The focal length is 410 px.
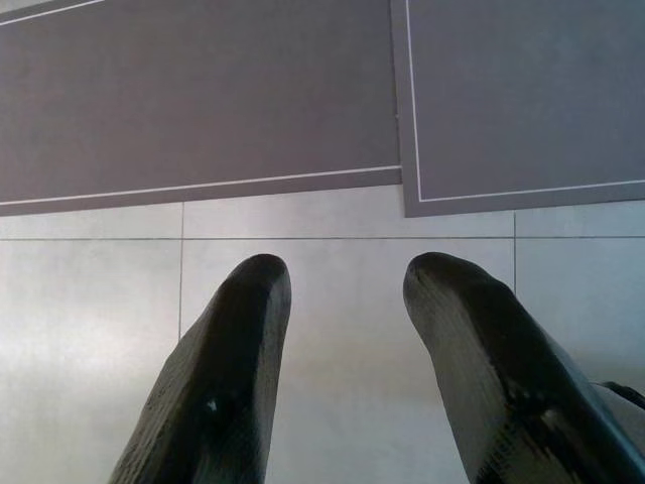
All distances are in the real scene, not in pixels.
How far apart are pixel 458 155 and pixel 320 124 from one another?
23.0cm

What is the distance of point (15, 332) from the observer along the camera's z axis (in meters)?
0.91

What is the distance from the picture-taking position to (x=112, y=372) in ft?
2.70

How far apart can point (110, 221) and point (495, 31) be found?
780 mm

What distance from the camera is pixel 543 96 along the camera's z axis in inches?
22.78

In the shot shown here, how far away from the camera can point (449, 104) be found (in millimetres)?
621

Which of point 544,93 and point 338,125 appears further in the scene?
point 338,125

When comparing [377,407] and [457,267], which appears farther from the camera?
[377,407]

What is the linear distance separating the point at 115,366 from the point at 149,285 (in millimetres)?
184

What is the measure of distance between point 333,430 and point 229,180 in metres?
0.47

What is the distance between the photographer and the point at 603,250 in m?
0.56

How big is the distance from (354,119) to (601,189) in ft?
1.22

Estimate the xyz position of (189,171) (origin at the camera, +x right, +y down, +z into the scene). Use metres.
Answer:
(-0.256, -0.131, 0.769)

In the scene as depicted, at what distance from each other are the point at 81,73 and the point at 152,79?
0.19m

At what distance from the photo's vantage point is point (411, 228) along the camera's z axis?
0.64 m

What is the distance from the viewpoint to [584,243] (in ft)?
1.85

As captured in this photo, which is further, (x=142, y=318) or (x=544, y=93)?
(x=142, y=318)

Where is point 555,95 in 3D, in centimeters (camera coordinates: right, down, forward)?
(32.5, -20.7, 57.3)

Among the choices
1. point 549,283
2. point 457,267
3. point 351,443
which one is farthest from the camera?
point 351,443

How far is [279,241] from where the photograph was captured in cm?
71.3

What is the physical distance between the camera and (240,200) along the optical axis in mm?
741

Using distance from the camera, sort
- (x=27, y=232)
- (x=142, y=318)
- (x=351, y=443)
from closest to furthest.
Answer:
(x=351, y=443)
(x=142, y=318)
(x=27, y=232)

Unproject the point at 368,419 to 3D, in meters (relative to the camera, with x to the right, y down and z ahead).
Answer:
(0.068, 0.283, 0.648)
